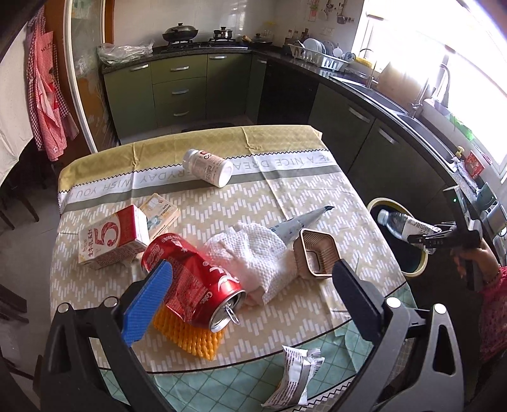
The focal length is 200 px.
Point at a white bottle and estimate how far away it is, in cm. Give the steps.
Location: (208, 167)
Edges: (202, 180), (212, 154)
Span in the image = sqrt((212 - 202)**2 + (180 - 154)**2) = 28 px
Actual span ~ 4.6 cm
Depth = focal length * actual span / span in the image = 200 * 4.6 / 28 = 32.9 cm
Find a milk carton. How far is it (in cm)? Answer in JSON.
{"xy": [111, 238], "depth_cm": 19.6}
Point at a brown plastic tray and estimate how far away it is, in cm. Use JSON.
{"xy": [317, 253], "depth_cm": 27.3}
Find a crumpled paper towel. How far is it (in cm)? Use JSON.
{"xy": [253, 253], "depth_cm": 23.6}
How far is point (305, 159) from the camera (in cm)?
41.2
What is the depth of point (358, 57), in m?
0.967
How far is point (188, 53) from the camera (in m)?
1.121
